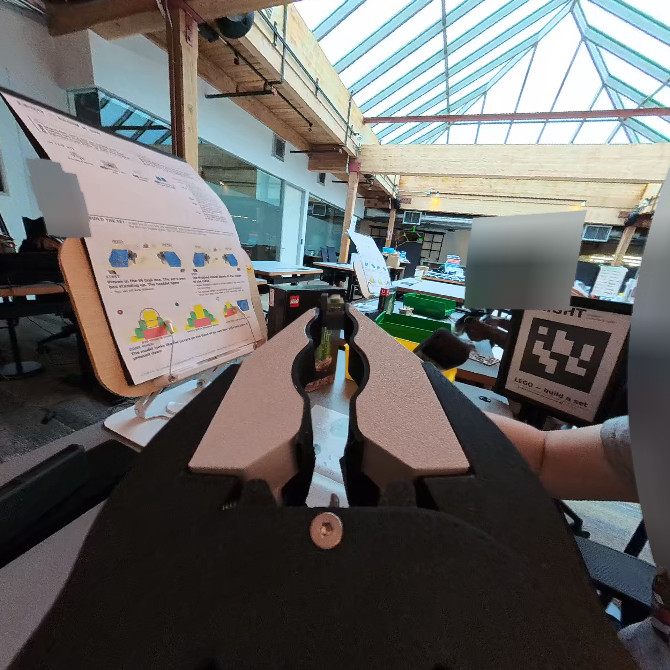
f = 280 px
is the sheet stand at x=152, y=261 further away than 100 cm from cam
A) Yes
B) No
=> B
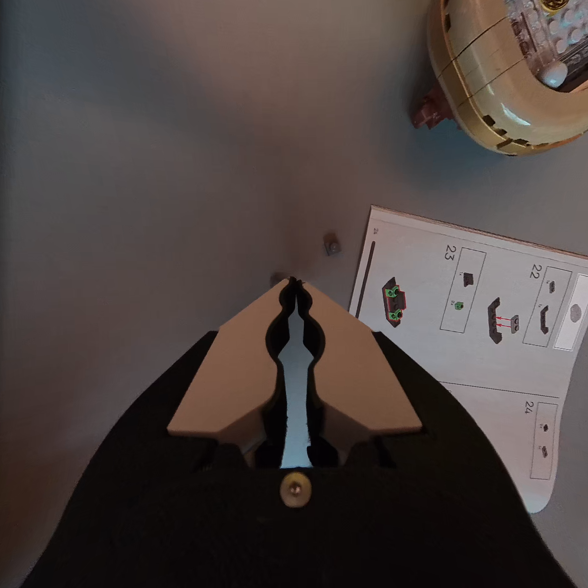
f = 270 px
is the booklet at x=499, y=330 further away than 13 cm from cam
A) No
B) Yes
=> B
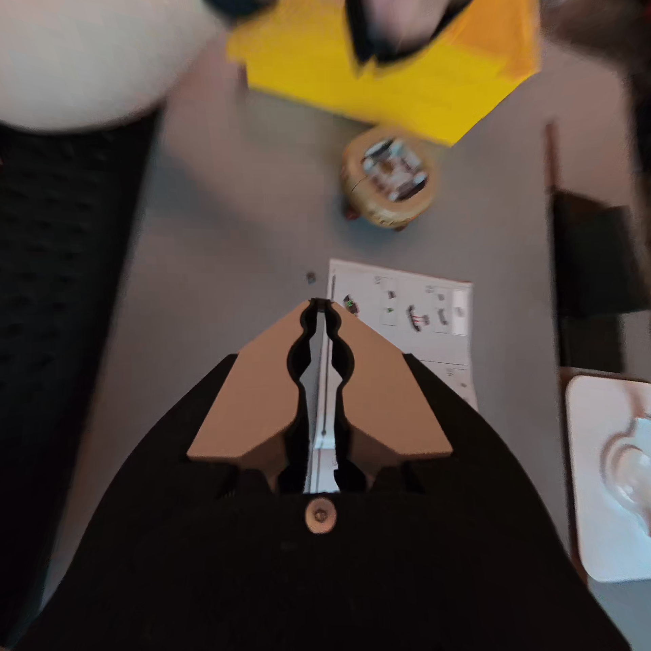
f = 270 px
is the round tan model at x=389, y=183 further away than 60 cm from cam
A) Yes
B) No
=> B
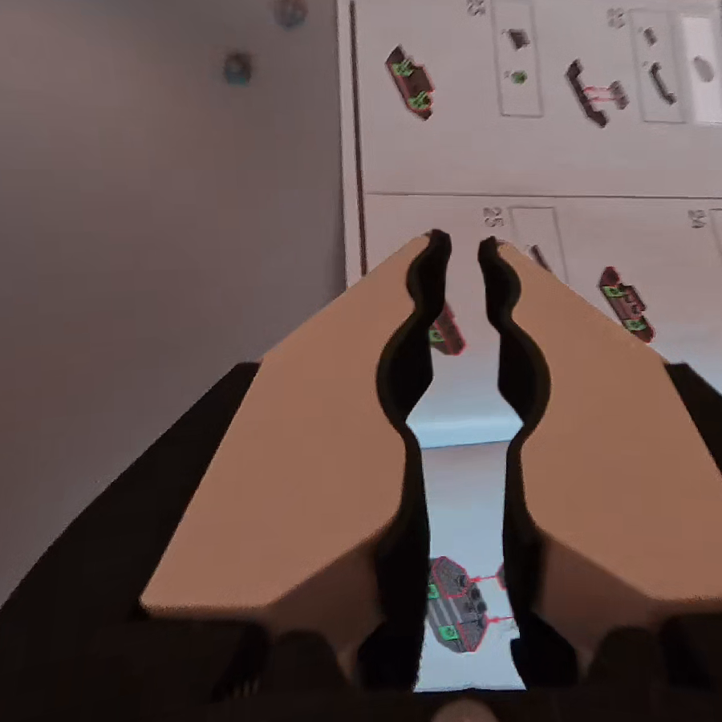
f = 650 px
is the open instruction booklet at x=539, y=140 further away than 60 cm from cam
A) Yes
B) No
=> B
